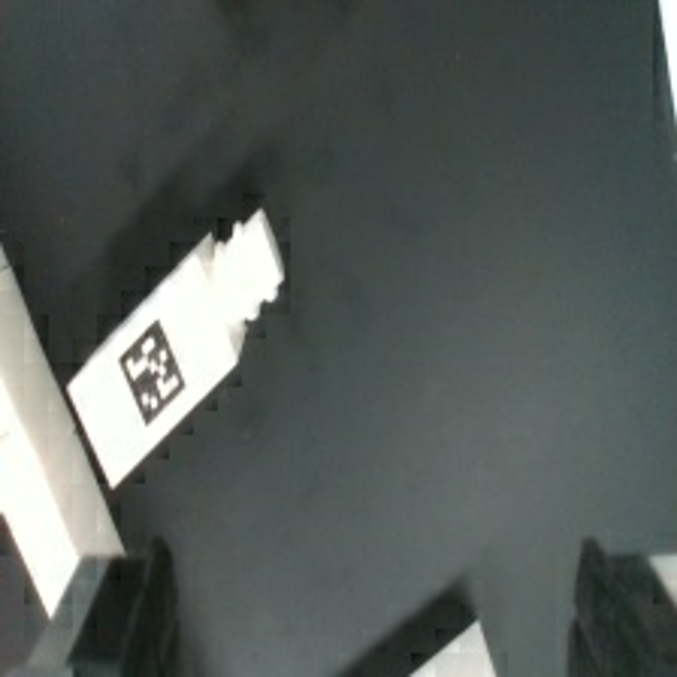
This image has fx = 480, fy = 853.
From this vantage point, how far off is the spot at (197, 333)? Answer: 19.1 cm
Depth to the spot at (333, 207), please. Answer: 21.8 cm
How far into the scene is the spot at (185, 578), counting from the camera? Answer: 24.3 cm
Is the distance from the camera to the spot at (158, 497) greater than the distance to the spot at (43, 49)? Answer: Yes
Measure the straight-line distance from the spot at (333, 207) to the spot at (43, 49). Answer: 12.7 cm
